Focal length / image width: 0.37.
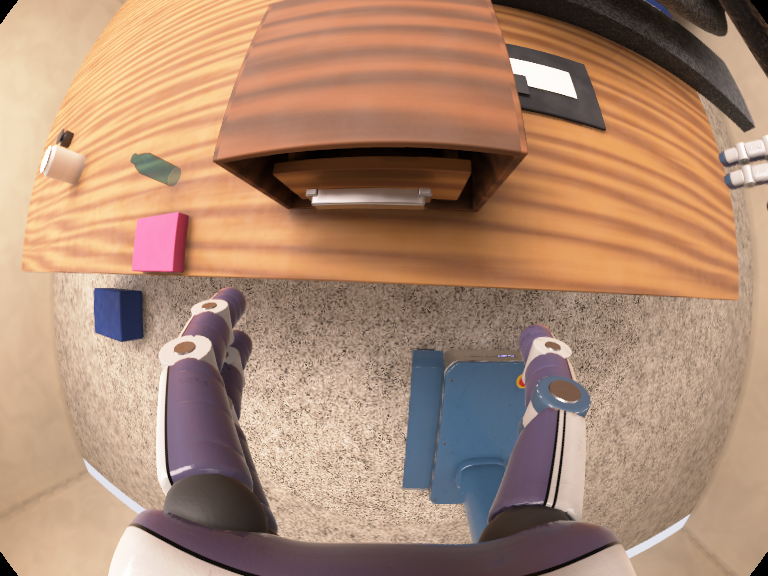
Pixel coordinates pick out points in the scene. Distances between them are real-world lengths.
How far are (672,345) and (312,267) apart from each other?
1.80m

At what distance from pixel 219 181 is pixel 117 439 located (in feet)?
8.11

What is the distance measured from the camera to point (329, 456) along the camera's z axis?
3.578ft

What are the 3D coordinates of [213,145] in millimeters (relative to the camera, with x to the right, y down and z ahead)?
(-275, -230, 354)

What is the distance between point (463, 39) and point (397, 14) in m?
0.07

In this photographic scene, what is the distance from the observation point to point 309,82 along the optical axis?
0.17m

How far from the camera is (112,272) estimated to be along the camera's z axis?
37.8 centimetres

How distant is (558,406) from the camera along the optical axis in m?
0.07

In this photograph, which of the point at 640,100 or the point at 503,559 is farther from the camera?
the point at 640,100

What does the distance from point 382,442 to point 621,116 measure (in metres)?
1.30

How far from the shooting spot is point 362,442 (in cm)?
107.7

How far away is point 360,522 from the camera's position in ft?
3.54

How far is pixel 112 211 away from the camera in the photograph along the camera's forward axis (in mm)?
381

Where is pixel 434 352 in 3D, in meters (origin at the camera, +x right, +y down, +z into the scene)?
(0.166, 0.212, 0.897)

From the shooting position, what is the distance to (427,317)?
1056 mm

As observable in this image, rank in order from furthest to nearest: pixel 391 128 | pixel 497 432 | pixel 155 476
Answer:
pixel 155 476
pixel 497 432
pixel 391 128

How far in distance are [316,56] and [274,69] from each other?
3.8 cm

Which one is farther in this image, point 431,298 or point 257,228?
point 431,298

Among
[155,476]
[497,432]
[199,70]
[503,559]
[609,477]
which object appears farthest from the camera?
[155,476]

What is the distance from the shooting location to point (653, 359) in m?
0.94

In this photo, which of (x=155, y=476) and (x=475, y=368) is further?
(x=155, y=476)

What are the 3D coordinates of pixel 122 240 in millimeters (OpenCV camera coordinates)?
(-512, -93, 375)

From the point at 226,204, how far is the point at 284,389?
96.5 cm
